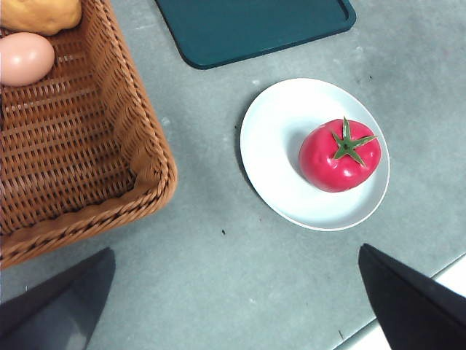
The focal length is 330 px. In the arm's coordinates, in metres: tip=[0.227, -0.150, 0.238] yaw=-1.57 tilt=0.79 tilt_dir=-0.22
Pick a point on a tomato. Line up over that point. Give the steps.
Tomato: pixel (340, 152)
Spot straight below the gripper: (191, 294)
Offset right in the picture ≈ 0.135 m
Offset up in the picture ≈ 0.130 m
Picture right, in the arm's axes = (cos(yaw), sin(yaw)) = (cos(-1.57), sin(-1.57)) = (0.001, -1.000)
Picture up, in the arm's axes = (-sin(yaw), cos(yaw)) = (1.000, 0.001)
Move = offset right · picture right + offset up · picture up = 0.135 · (0.001, -1.000) + 0.130 · (1.000, 0.001) = (0.130, -0.135) m
New position = tip + move = (0.227, -0.150) + (0.130, -0.135) = (0.357, -0.285) m
Distance to move = √(0.130² + (-0.135)²) = 0.187 m
Lined up before moving (within 0.02 m)? 0.187 ≥ 0.02, so no
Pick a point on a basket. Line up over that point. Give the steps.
Basket: pixel (88, 168)
Spot straight below the gripper: (191, 294)
Offset right in the picture ≈ -0.108 m
Offset up in the picture ≈ 0.114 m
Picture right, in the arm's axes = (cos(yaw), sin(yaw)) = (cos(-1.57), sin(-1.57)) = (0.001, -1.000)
Picture up, in the arm's axes = (-sin(yaw), cos(yaw)) = (1.000, 0.001)
Move = offset right · picture right + offset up · picture up = -0.108 · (0.001, -1.000) + 0.114 · (1.000, 0.001) = (0.114, 0.108) m
New position = tip + move = (0.227, -0.150) + (0.114, 0.108) = (0.341, -0.042) m
Distance to move = √(0.114² + 0.108²) = 0.157 m
Lined up before moving (within 0.02 m)? 0.157 ≥ 0.02, so no
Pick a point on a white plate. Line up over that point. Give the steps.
White plate: pixel (293, 106)
Spot straight below the gripper: (191, 294)
Offset right in the picture ≈ 0.112 m
Offset up in the picture ≈ 0.218 m
Picture right, in the arm's axes = (cos(yaw), sin(yaw)) = (cos(-1.57), sin(-1.57)) = (0.001, -1.000)
Picture up, in the arm's axes = (-sin(yaw), cos(yaw)) = (1.000, 0.001)
Move = offset right · picture right + offset up · picture up = 0.112 · (0.001, -1.000) + 0.218 · (1.000, 0.001) = (0.218, -0.112) m
New position = tip + move = (0.227, -0.150) + (0.218, -0.112) = (0.445, -0.262) m
Distance to move = √(0.218² + (-0.112)²) = 0.245 m
Lined up before moving (within 0.02 m)? 0.245 ≥ 0.02, so no
